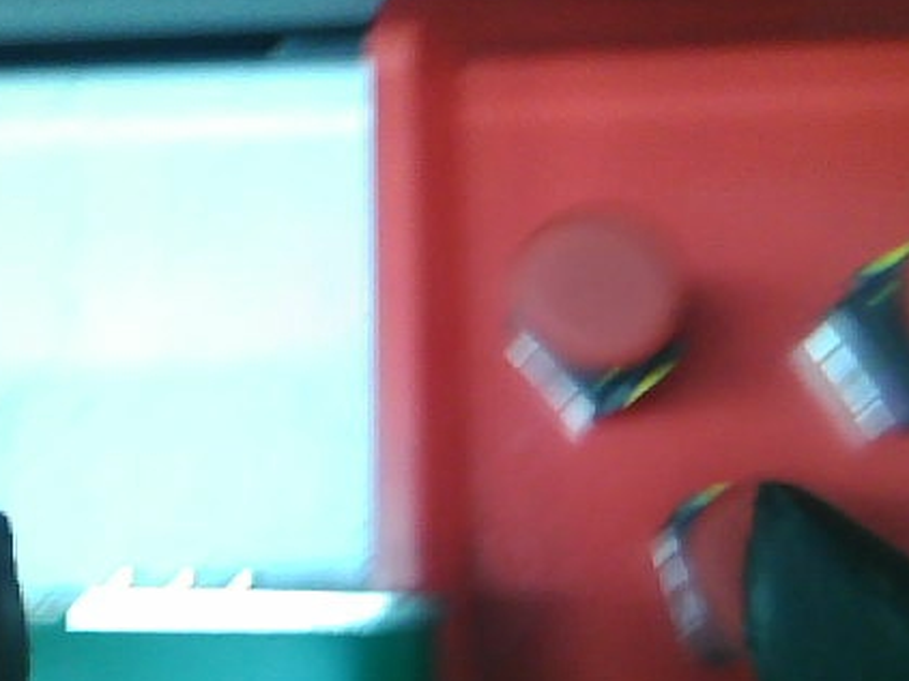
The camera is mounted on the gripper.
How far forward along the gripper's axis does the red plastic tray at (789, 121) sit relative to the gripper's fingertips? No need to be exact. Tell me briefly. Still 21 cm.
Would the gripper have to move left or right to meet the red plastic tray at (789, 121)? Answer in a sentence. I'm going with right.
